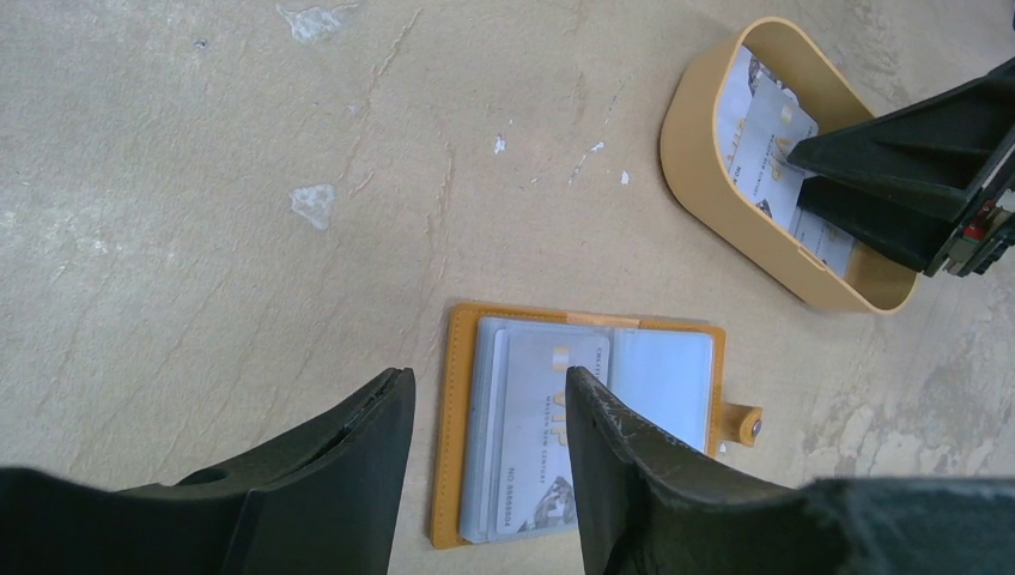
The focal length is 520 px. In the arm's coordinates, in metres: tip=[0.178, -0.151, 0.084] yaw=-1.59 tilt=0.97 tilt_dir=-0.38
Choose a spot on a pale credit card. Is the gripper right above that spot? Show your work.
Pale credit card: at (544, 352)
Going straight down, the gripper lands at: (414, 360)
Offset right in the image ≈ 0.054 m
Offset up in the image ≈ 0.003 m
Image right, in the arm's axes = (cos(yaw), sin(yaw)) = (cos(-1.59), sin(-1.59)) = (-0.019, -1.000)
Image up, in the arm's axes = (-sin(yaw), cos(yaw)) = (1.000, -0.019)
Move = offset right * image right + offset up * image up = 0.054 * (-0.019, -1.000) + 0.003 * (1.000, -0.019) = (0.002, -0.054) m
Target = tip + move = (0.178, -0.151) + (0.002, -0.054) = (0.180, -0.205) m
Length of the move = sqrt(0.002^2 + (-0.054)^2) = 0.054 m
Lined up (within 0.02 m)? 0.054 >= 0.02, so no
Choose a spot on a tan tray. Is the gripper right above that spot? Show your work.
Tan tray: at (875, 288)
Going straight down, the gripper lands at: (414, 360)
Offset right in the image ≈ 0.287 m
Offset up in the image ≈ 0.039 m
Image right, in the arm's axes = (cos(yaw), sin(yaw)) = (cos(-1.59), sin(-1.59)) = (-0.019, -1.000)
Image up, in the arm's axes = (-sin(yaw), cos(yaw)) = (1.000, -0.019)
Move = offset right * image right + offset up * image up = 0.287 * (-0.019, -1.000) + 0.039 * (1.000, -0.019) = (0.034, -0.288) m
Target = tip + move = (0.178, -0.151) + (0.034, -0.288) = (0.212, -0.439) m
Length of the move = sqrt(0.034^2 + (-0.288)^2) = 0.290 m
Lined up (within 0.02 m)? 0.290 >= 0.02, so no
